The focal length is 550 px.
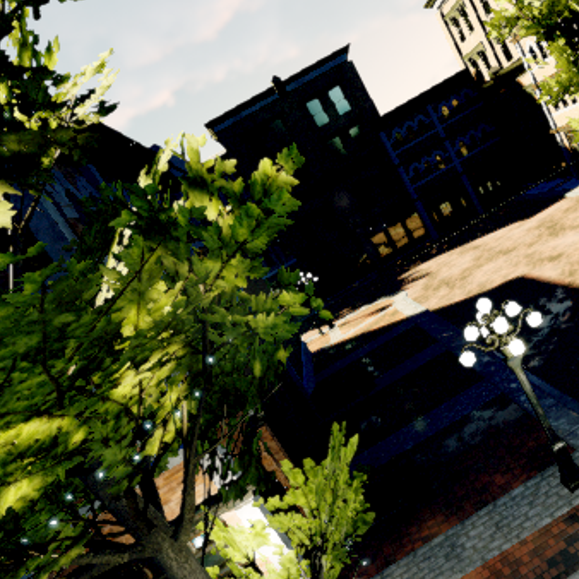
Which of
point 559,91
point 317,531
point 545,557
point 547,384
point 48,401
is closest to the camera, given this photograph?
point 48,401

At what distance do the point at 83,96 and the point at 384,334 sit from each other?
63.7ft

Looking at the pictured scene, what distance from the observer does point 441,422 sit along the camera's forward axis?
13.4 metres

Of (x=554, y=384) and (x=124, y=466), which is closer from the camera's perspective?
(x=124, y=466)

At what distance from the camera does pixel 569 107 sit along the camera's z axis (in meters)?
28.8

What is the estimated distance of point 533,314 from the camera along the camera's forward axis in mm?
8131

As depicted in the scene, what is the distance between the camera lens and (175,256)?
9.63 feet

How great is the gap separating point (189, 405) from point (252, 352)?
2.00 ft

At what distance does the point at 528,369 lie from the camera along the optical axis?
13539 millimetres

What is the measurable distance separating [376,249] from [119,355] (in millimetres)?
39974

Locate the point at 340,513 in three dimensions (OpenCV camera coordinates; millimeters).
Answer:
(567, 2416, 5728)

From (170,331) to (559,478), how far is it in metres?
8.31

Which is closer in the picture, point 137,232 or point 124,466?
point 137,232

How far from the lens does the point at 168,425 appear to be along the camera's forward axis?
3.83 meters

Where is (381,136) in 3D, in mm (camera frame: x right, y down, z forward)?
(6995, -11077, 40397)

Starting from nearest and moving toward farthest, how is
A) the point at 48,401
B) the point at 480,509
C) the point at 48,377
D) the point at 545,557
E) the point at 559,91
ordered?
the point at 48,377, the point at 48,401, the point at 545,557, the point at 480,509, the point at 559,91

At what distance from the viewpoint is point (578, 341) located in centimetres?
1329

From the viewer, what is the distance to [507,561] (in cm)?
790

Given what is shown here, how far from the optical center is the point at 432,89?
40054mm

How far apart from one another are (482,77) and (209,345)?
41.6m

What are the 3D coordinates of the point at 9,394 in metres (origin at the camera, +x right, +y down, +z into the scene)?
(-1.14, 0.46, 2.52)

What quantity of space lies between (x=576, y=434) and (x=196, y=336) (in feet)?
29.9

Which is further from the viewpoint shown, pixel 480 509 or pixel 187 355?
pixel 480 509
